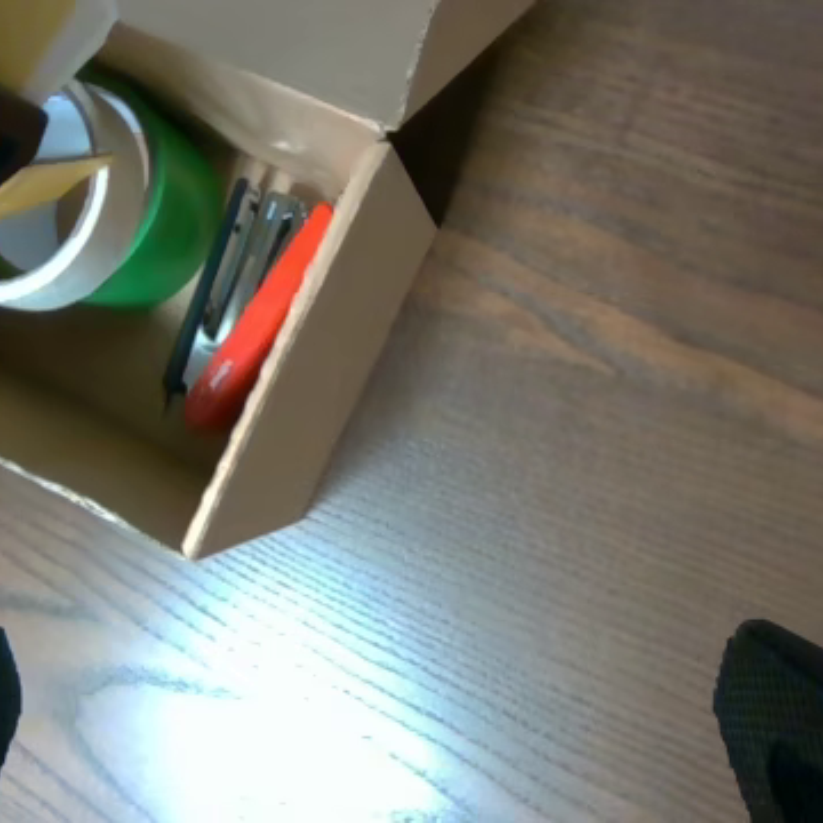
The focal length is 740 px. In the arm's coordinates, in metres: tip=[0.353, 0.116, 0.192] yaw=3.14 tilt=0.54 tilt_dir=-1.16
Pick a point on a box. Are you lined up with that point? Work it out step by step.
Box: at (300, 76)
Where the gripper would land: (484, 528)
Gap right in the picture: about -0.041 m
Gap up in the picture: about 0.134 m
Picture right, in the arm's axes = (cos(yaw), sin(yaw)) = (cos(3.14), sin(3.14)) = (-1.000, 0.002)
Picture up, in the arm's axes = (-sin(yaw), cos(yaw)) = (-0.002, -1.000)
Move = gap right * picture right + gap up * picture up = -0.041 * (-1.000, 0.002) + 0.134 * (-0.002, -1.000) = (0.041, -0.134) m
Goal = tip + move = (0.353, 0.116) + (0.041, -0.134) = (0.394, -0.018) m
Distance to move = sqrt(0.041^2 + (-0.134)^2) = 0.140 m
Lined up (within 0.02 m)? 0.140 >= 0.02, so no
